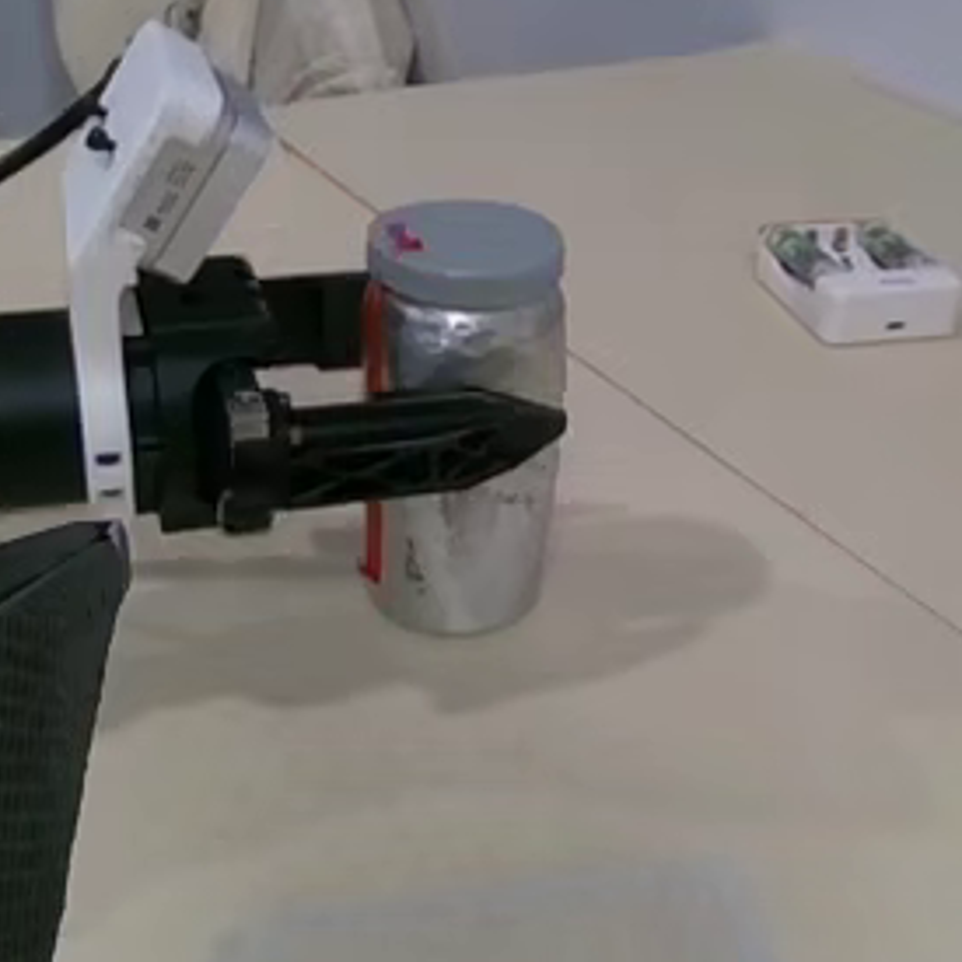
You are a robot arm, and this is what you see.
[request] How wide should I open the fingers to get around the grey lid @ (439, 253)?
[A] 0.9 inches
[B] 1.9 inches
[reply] [B] 1.9 inches
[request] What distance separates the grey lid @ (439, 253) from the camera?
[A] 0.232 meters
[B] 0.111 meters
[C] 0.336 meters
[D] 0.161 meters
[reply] [C] 0.336 meters
